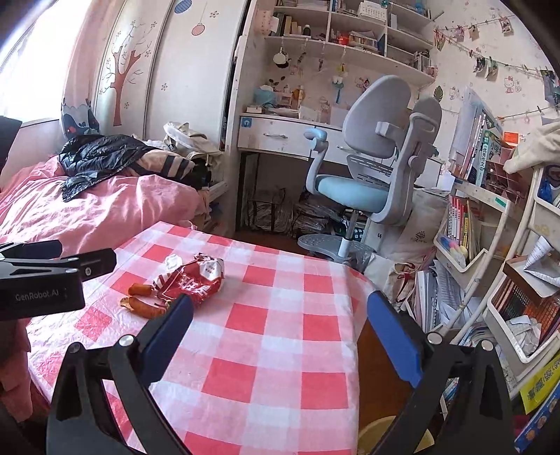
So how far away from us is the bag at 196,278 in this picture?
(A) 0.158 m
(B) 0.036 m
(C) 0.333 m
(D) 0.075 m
(C) 0.333 m
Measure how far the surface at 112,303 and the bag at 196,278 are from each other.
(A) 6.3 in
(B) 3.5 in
(A) 6.3 in
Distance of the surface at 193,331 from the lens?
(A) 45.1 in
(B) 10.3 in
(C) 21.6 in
(B) 10.3 in
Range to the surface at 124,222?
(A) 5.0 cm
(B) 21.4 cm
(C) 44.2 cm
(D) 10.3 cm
(C) 44.2 cm
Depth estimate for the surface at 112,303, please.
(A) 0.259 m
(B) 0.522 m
(A) 0.259 m
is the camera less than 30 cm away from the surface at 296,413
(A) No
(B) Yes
(B) Yes
